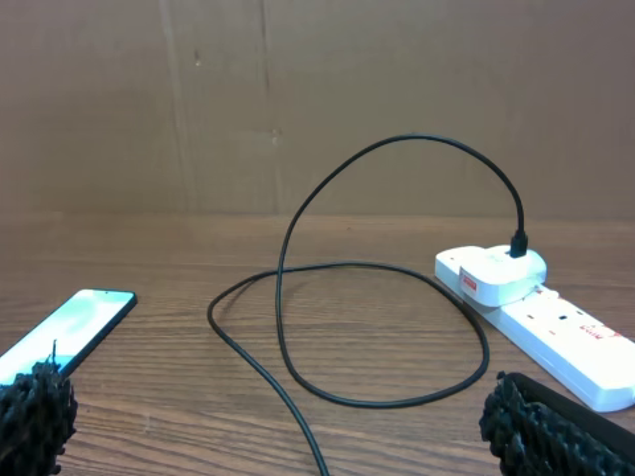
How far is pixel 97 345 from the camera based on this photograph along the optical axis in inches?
15.38

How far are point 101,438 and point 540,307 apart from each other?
36.4cm

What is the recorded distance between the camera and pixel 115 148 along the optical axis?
2.136ft

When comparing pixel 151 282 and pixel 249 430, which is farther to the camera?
pixel 151 282

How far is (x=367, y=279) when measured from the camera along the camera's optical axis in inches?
18.68

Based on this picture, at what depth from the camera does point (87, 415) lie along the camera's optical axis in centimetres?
31.8

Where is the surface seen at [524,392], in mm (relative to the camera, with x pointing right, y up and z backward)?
(41, -31, -89)

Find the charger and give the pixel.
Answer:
(398,139)

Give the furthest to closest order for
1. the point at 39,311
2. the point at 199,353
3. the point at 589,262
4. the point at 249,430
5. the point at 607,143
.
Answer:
the point at 607,143 → the point at 589,262 → the point at 39,311 → the point at 199,353 → the point at 249,430

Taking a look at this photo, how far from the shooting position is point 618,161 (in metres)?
0.559

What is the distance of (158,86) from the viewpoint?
0.601 metres

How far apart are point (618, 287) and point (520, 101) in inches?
9.67

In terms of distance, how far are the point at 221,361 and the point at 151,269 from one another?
20.4 cm

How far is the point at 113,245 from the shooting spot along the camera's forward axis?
0.583 metres

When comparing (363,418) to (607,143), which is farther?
(607,143)

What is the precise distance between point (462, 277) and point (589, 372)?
0.394 ft

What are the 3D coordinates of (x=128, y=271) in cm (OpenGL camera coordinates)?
(-23.2, -4.1, -51.2)

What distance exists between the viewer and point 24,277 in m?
0.513
